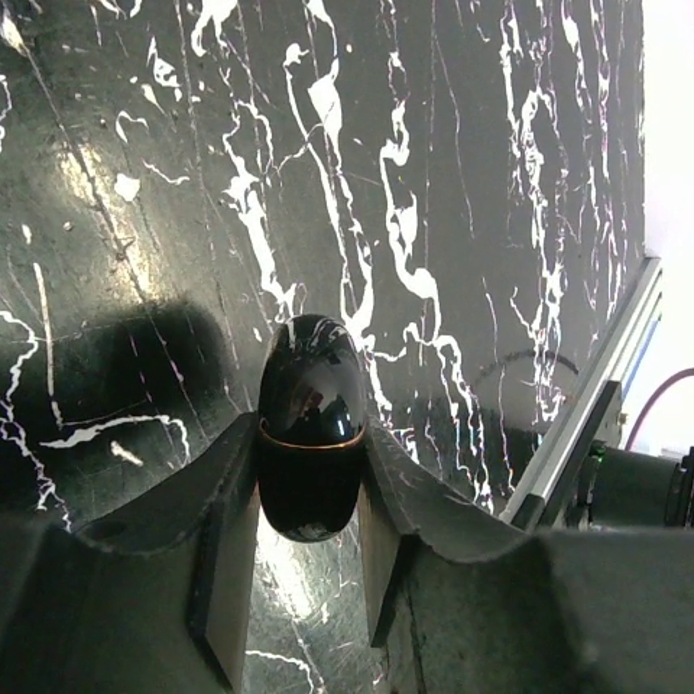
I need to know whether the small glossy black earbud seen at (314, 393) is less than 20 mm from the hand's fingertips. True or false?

false

